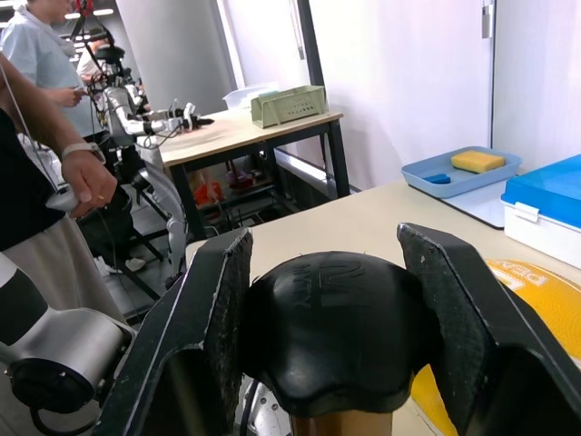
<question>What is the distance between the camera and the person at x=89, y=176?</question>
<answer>24.4 in</answer>
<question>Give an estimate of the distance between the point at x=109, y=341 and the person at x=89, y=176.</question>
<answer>16.1 in</answer>
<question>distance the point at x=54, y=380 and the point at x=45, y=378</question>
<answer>0.3 in</answer>
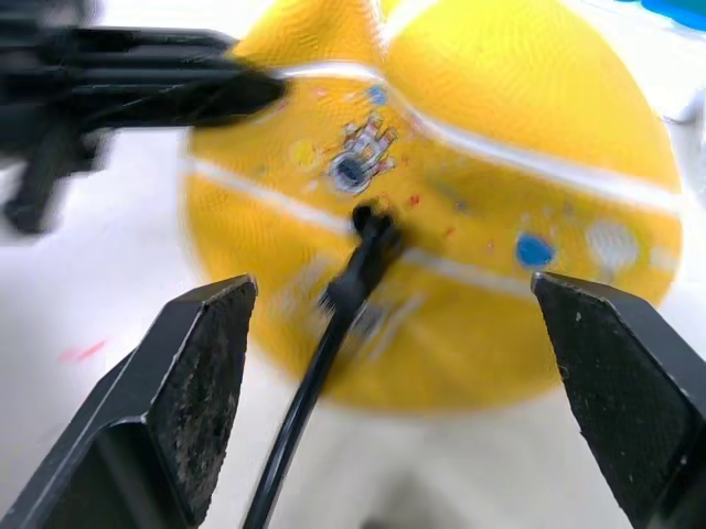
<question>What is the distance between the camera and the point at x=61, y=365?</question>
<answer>8.7 in</answer>
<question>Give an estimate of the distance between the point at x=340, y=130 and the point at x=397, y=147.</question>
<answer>1.0 in</answer>
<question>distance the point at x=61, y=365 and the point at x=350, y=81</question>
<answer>7.9 in</answer>
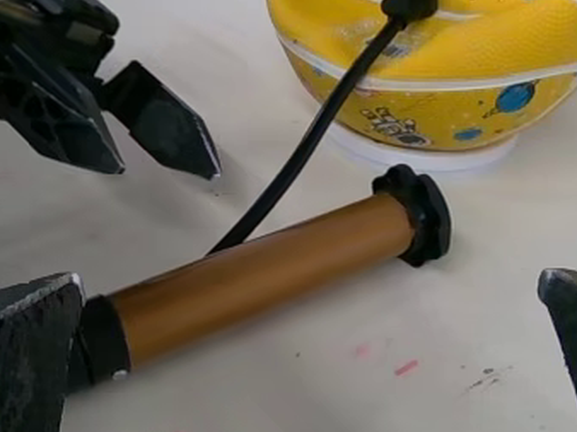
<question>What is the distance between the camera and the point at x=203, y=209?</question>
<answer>12.9 in</answer>
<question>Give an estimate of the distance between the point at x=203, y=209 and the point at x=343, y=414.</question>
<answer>5.1 in</answer>
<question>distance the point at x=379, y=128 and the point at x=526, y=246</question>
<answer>3.6 in</answer>
